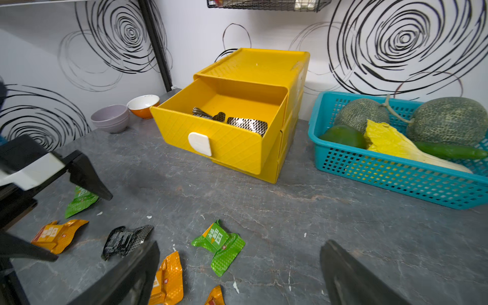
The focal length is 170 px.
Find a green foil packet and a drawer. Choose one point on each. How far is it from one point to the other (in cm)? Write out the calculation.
Green foil packet: pixel (224, 244), depth ~ 30.2 cm
Drawer: pixel (239, 148), depth ~ 22.4 cm
Gap in the image plane ~ 15.9 cm
Depth gap = 30.2 - 22.4 = 7.8 cm
Distance = sqrt(gap in the image plane**2 + depth gap**2) = sqrt(15.9**2 + 7.8**2) = 17.7 cm
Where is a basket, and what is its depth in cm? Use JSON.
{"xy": [366, 165], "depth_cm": 35.5}
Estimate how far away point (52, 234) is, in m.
0.331
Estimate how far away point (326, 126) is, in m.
0.555
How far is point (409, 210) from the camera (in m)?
0.347
